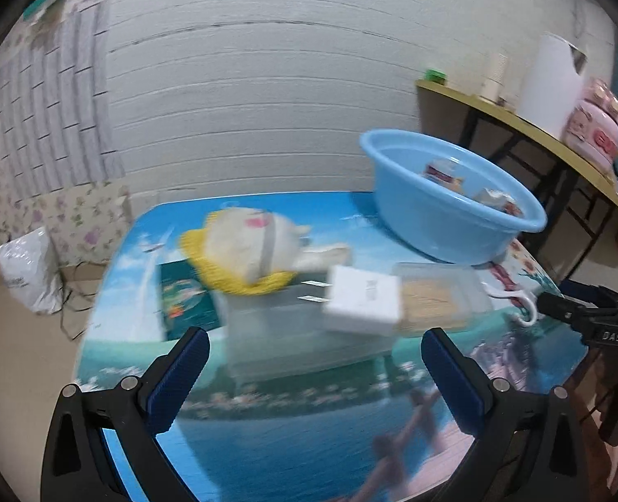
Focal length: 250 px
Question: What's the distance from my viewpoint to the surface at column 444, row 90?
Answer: 0.487 m

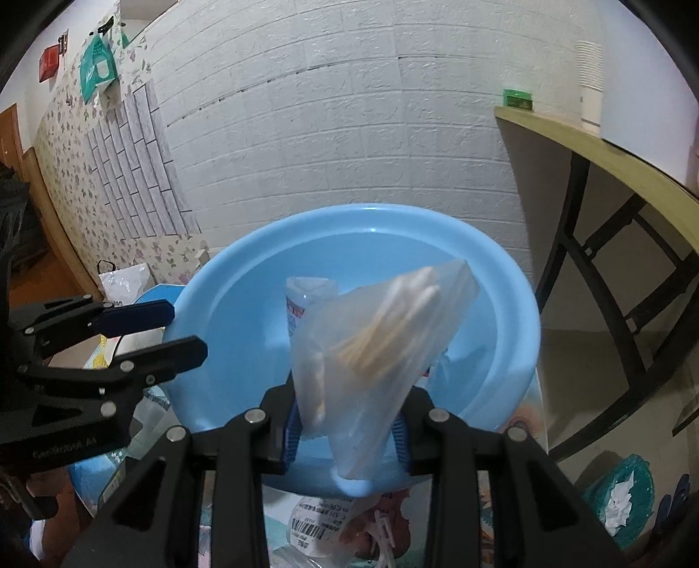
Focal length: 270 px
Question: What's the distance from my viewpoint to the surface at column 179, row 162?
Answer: 0.640 m

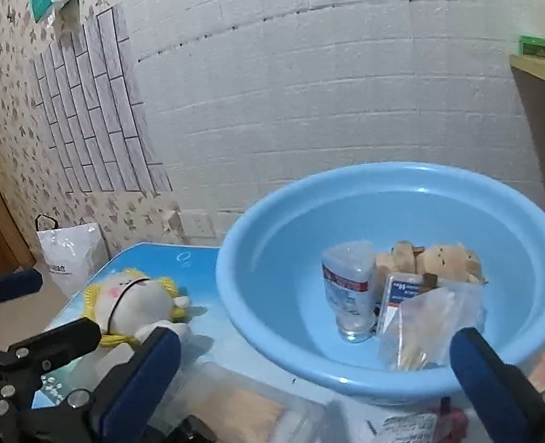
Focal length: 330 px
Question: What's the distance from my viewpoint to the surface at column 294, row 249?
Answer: 0.302 m

